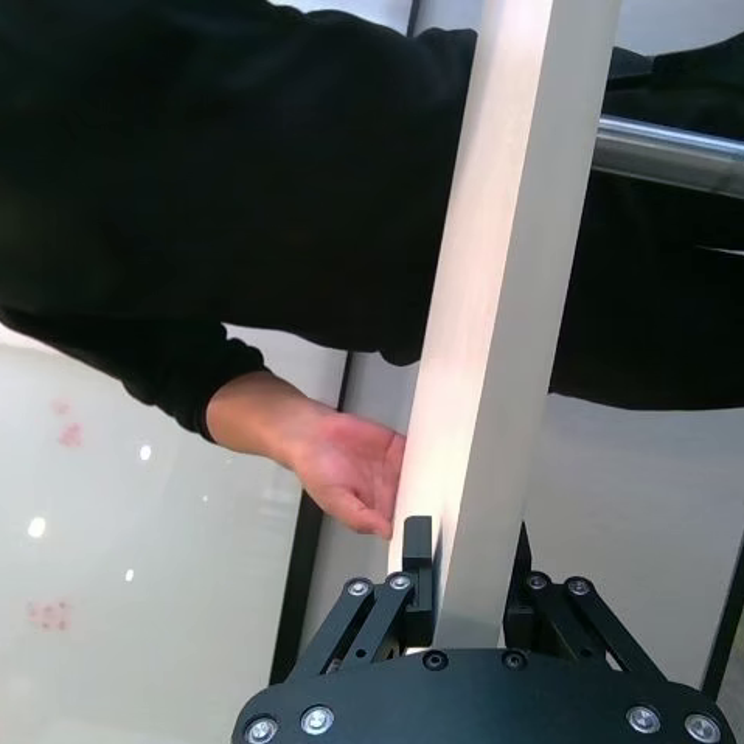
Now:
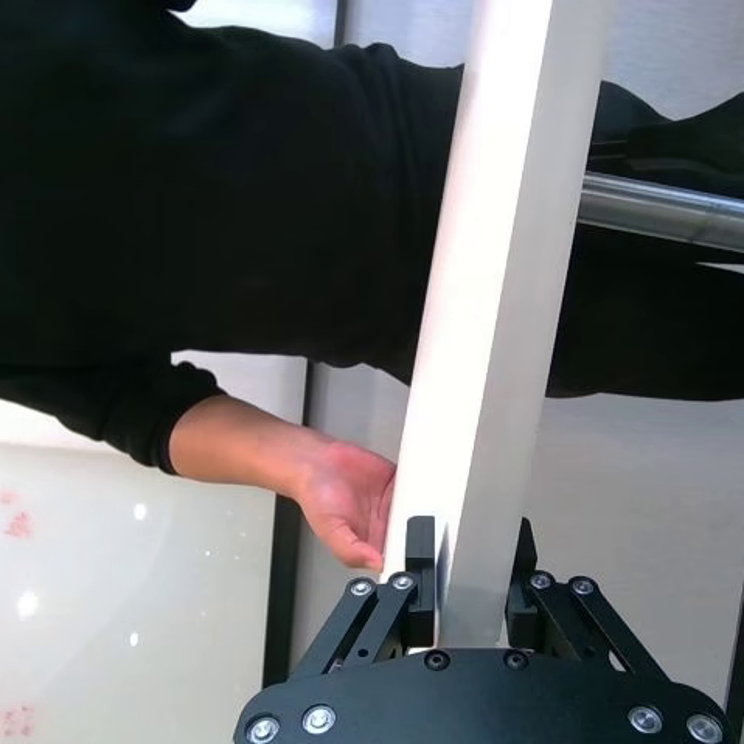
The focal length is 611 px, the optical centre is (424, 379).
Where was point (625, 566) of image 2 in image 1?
[629, 528]
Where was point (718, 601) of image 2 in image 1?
[712, 570]
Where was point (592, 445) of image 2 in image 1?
[612, 412]
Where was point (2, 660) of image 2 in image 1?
[44, 559]
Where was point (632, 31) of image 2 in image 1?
[694, 22]
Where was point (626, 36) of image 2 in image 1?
[688, 26]
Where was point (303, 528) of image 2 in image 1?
hidden
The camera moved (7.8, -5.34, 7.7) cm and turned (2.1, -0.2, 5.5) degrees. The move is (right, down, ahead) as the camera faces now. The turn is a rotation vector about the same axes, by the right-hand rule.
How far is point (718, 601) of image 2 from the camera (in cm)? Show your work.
Match in image 1: (712, 570)
Lens distortion: small
Without the rotation = (712, 570) rotated by (-2.1, 0.2, -5.5) degrees = (736, 566)
Parallax in y = 566 - 601 = -35 px
Pixels from centre = 566 - 379 = 187 px
Depth = (focal length · move down - pixels from centre · move ahead) / parallax = (611 · (-5.34) - 187 · 7.7) / (-35) = (-3262.74 - 1439.9) / (-35) = -4702.64 / (-35) = 134.4 cm
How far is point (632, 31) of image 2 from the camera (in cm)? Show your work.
Match in image 1: (694, 22)
Lens distortion: small
Without the rotation = (694, 22) rotated by (-2.1, 0.2, -5.5) degrees = (657, 27)
Parallax in x = 657 - 632 = 25 px
Pixels from centre = 657 - 424 = 233 px
Depth = (focal length · move right - pixels from centre · move ahead) / parallax = (611 · 7.8 - 233 · 7.7) / 25 = (4765.8 - 1794.1) / 25 = 2971.7 / 25 = 118.9 cm
